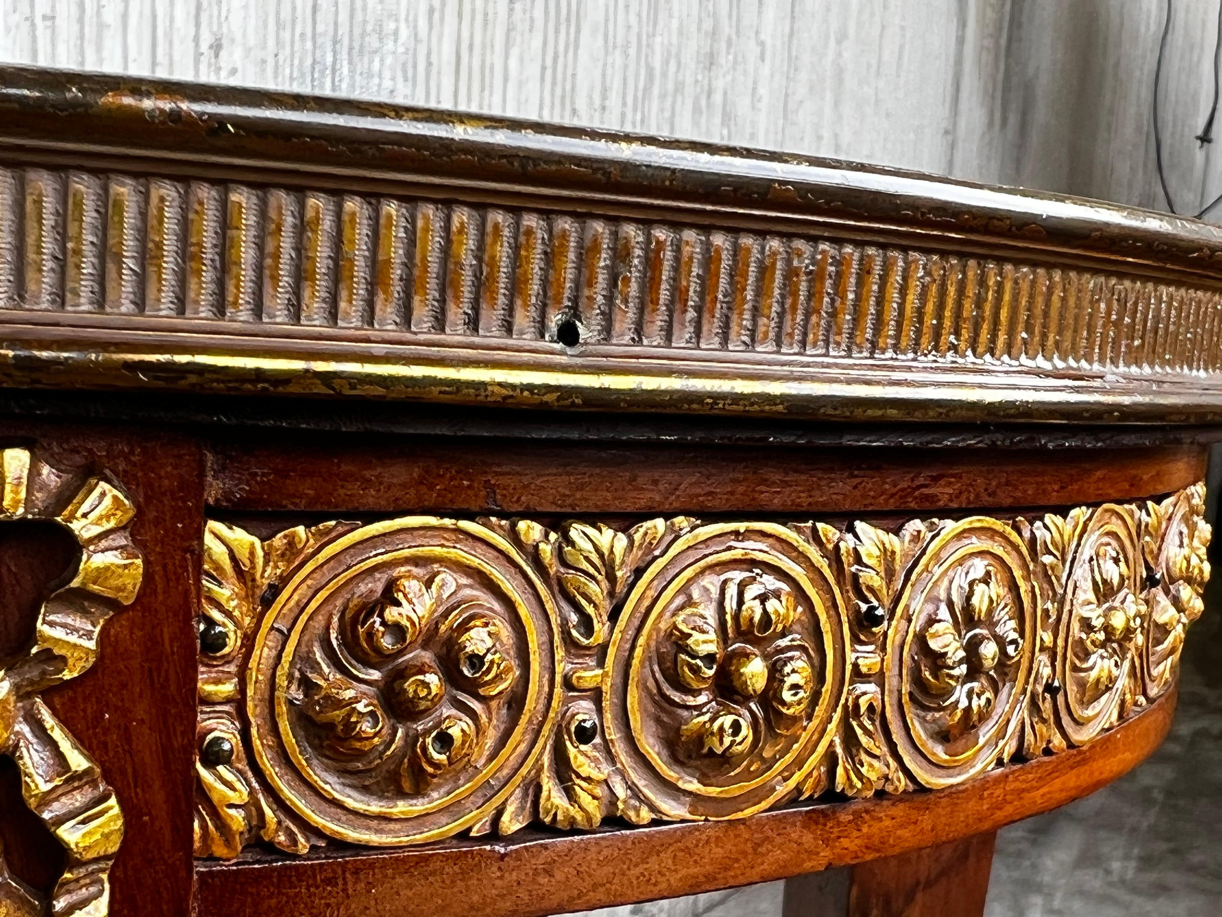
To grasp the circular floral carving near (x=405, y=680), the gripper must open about 5.3 cm.
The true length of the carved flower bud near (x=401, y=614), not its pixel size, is 1.8 cm.
